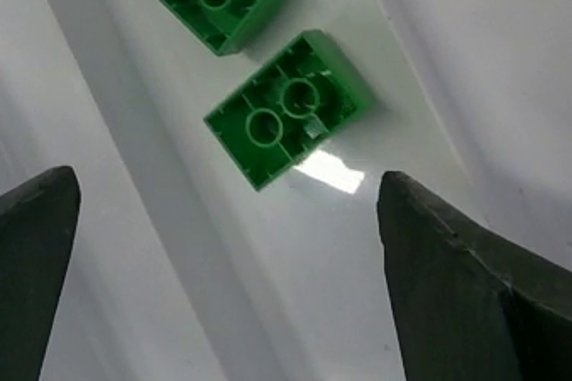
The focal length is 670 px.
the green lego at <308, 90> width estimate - 3.1 centimeters
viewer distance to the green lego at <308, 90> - 22.0 centimeters
